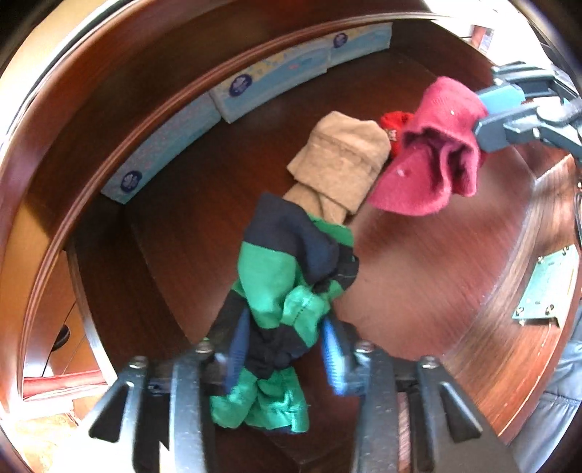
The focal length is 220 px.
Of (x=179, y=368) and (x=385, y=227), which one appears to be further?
(x=385, y=227)

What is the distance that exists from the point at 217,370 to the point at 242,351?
0.021m

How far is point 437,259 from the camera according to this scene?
0.141m

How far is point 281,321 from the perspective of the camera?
0.325 ft

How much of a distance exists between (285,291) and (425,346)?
0.386 ft

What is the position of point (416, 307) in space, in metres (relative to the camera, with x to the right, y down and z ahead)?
(0.093, 0.040, 0.136)

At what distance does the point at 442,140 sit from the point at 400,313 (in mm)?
114

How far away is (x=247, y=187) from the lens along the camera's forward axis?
168 mm

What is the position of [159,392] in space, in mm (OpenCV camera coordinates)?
(-47, 52, 61)

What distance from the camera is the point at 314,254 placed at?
0.340 feet

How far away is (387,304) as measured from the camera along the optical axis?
0.460 feet

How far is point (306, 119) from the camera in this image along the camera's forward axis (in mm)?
176

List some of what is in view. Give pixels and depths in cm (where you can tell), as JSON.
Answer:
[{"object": "tan garment", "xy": [342, 160]}, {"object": "open dark wooden drawer", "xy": [418, 262], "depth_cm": 14.3}, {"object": "green circuit board", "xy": [546, 287]}]

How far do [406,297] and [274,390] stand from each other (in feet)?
0.350

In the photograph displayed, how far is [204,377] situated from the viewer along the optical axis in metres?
0.065

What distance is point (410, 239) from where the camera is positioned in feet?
0.484

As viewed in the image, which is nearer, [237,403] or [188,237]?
[237,403]

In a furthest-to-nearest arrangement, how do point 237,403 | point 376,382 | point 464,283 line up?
point 464,283 → point 237,403 → point 376,382
